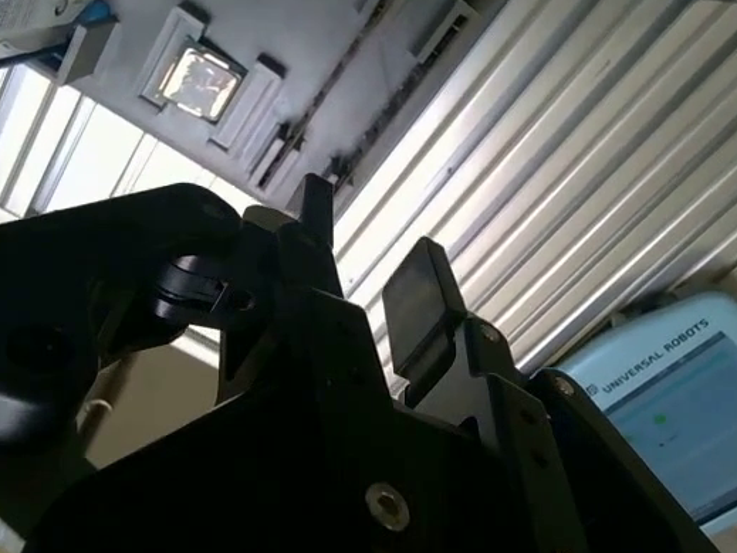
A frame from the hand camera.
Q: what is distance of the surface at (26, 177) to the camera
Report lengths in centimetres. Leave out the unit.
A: 33.4
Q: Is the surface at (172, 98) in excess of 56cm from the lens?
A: no
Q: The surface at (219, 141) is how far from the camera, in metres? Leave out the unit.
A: 0.311
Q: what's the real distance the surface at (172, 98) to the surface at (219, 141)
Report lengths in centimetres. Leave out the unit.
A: 3.3
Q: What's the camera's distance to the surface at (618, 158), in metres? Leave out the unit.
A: 0.341
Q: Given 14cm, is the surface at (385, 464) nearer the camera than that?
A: yes
